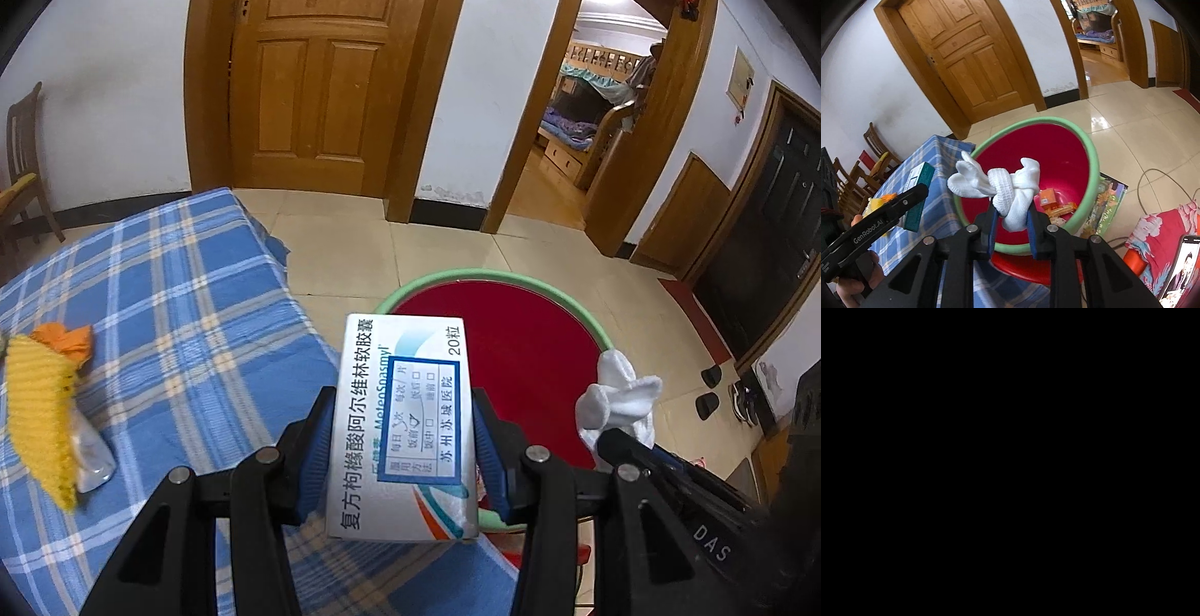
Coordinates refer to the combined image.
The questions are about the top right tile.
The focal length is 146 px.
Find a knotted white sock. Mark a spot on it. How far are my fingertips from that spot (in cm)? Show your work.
Where the fingertips would meet: at (1012, 204), depth ≈ 12.9 cm
Knotted white sock: at (1010, 187), depth ≈ 11.1 cm
Forward = object depth − fingertip depth = 11.1 − 12.9 = -1.8 cm
Right of the fingertips ≈ -0.1 cm
Down from the fingertips ≈ -1.9 cm
Total distance = √(forward² + right² + down²) = √((-1.8)² + (-0.1)² + (-1.9)²) = 2.6 cm
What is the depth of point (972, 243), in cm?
7.1
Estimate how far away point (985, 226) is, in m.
0.083
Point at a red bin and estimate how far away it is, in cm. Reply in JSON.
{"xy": [1058, 151], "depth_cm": 29.5}
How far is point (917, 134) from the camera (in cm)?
143.3
